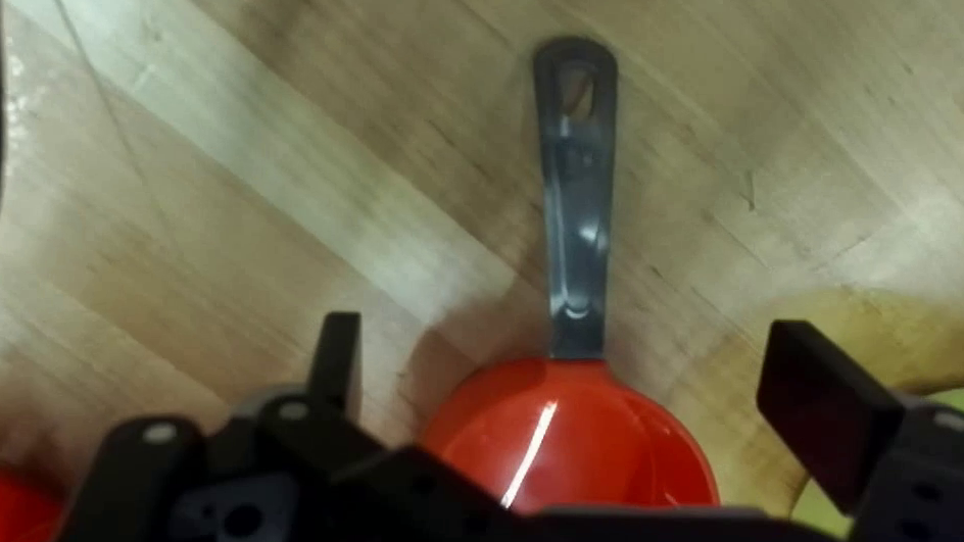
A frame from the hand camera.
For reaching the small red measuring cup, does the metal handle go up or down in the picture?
down
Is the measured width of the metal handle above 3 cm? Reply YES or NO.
NO.
